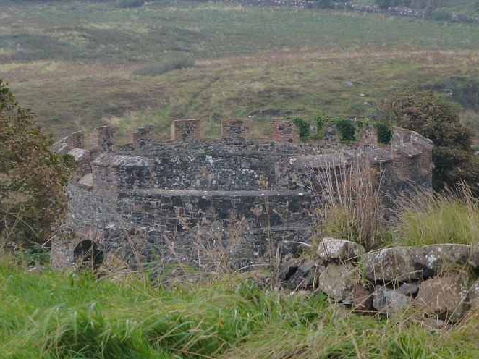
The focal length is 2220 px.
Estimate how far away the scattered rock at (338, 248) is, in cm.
1268.1
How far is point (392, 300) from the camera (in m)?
12.245
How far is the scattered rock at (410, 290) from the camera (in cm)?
1244.4
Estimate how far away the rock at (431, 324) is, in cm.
1380.0
